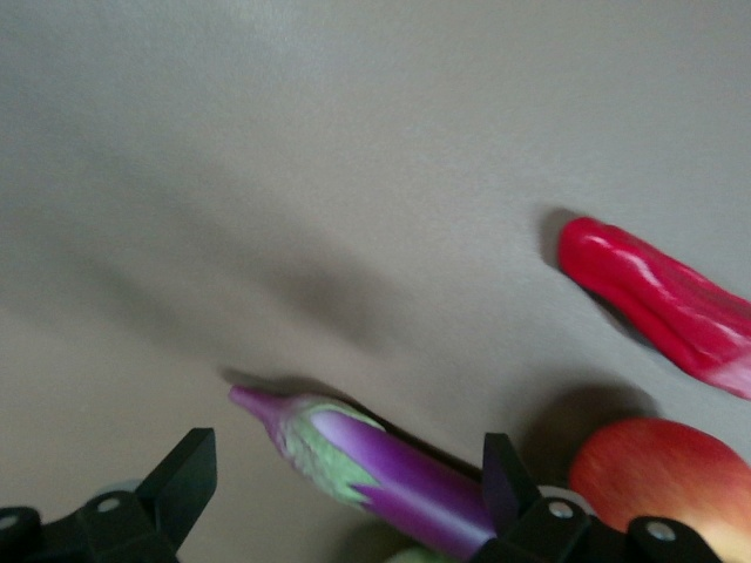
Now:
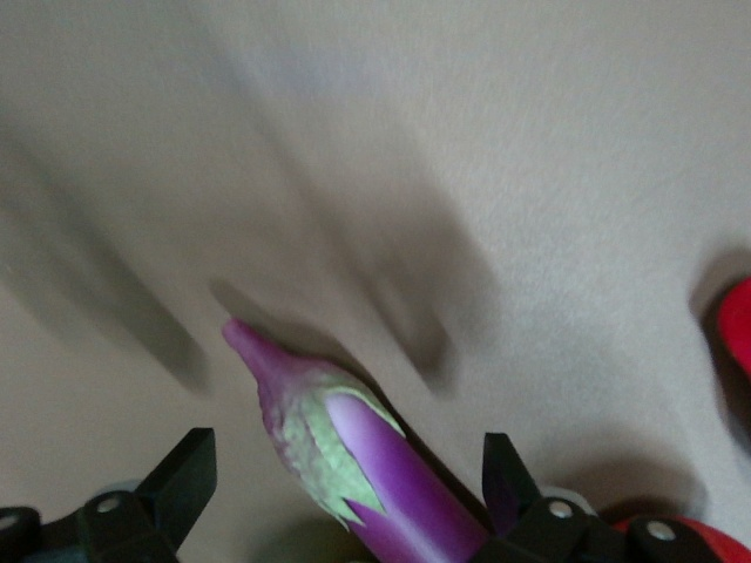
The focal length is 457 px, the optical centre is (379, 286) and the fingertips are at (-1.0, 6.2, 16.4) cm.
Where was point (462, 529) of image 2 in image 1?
[450, 483]
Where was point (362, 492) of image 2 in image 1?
[357, 475]
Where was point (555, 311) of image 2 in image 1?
[453, 300]
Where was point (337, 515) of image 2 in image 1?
[351, 501]
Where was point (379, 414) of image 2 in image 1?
[355, 417]
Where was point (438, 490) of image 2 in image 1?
[420, 459]
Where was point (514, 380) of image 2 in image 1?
[450, 360]
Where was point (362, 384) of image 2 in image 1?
[336, 400]
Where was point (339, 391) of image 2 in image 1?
[318, 409]
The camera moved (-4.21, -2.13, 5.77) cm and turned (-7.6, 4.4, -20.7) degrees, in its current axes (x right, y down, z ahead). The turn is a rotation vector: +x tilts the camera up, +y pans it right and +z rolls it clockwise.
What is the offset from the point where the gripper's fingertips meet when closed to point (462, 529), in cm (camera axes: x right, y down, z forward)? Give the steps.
Match in image 1: (450, 483)
Lens distortion: small
Without the rotation = (450, 483) rotated by (7.6, -4.4, 20.7) degrees = (353, 421)
Disparity in x = 353 - 462 = -109 px
Pixels from centre = 353 - 379 = -26 px
Depth = (focal length × move right - pixels from centre × move ahead) / disparity = (457 × (-4.21) - (-26) × 5.77) / (-109) = (-1923.97 - (-150.02)) / (-109) = -1773.95 / (-109) = 16.3 cm
Right of the camera = (x - centre x) × depth / focal length = (462 - 379) × 16.3 / 457 = 3.0 cm
Down from the camera = (y - centre y) × depth / focal length = (529 - 286) × 16.3 / 457 = 8.7 cm
Offset = (right, down, depth) - fingertips = (3.0, 8.7, 16.3) - (-1.0, 6.2, 16.4) = (4.0, 2.5, -0.1) cm
Between the fingers? no
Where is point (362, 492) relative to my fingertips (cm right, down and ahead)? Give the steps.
Match in image 1: (357, 475)
Lens distortion: small
Without the rotation = (357, 475) rotated by (7.6, -4.4, 20.7) degrees = (271, 385)
Disparity in y = 385 - 492 = -107 px
Pixels from centre = 385 - 286 = 99 px
Depth = (focal length × move down - pixels from centre × move ahead) / disparity = (457 × (-2.13) - 99 × 5.77) / (-107) = (-973.41 - 571.23) / (-107) = -1544.64 / (-107) = 14.4 cm
Right of the camera = (x - centre x) × depth / focal length = (362 - 379) × 14.4 / 457 = -0.5 cm
Down from the camera = (y - centre y) × depth / focal length = (492 - 286) × 14.4 / 457 = 6.5 cm
Offset = (right, down, depth) - fingertips = (-0.5, 6.5, 14.4) - (-1.0, 6.2, 16.4) = (0.5, 0.3, -2.0) cm
Between the fingers? yes
